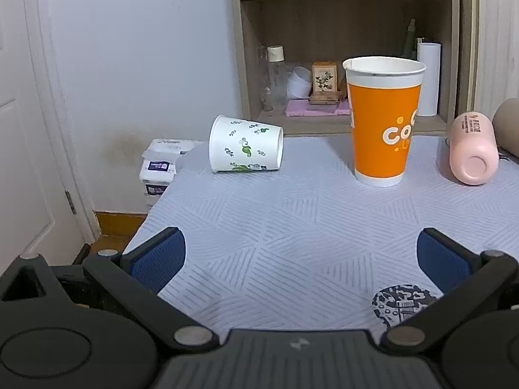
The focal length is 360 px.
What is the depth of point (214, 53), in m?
1.151
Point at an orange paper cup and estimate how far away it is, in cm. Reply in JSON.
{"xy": [383, 86], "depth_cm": 35.9}
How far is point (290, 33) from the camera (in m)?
1.033
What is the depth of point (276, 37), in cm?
103.8
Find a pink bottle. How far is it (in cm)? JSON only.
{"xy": [472, 137], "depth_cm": 39.0}
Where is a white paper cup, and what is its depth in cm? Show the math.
Location: (239, 145)
Endpoints: (209, 143), (283, 143)
Apparent size = 283 - 209 = 74 px
Physical size ≈ 9.0 cm
Distance = focal length * physical size / apparent size = 360 * 9.0 / 74 = 43.8 cm
